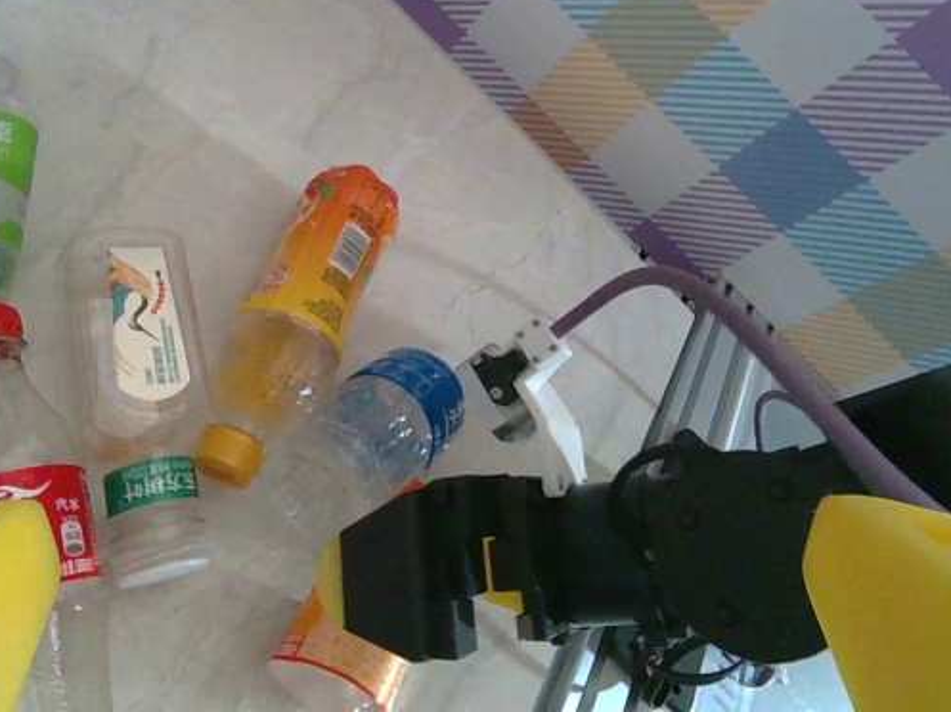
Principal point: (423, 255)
### Relative to the camera, what is the 3D location of the orange juice bottle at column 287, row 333? Give three values in metres along the axes x forward, y right, z down.
[0.395, -0.071, 0.041]

